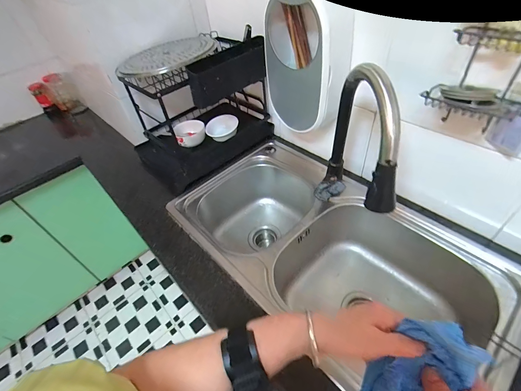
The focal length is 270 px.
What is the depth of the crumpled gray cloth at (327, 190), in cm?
67.6
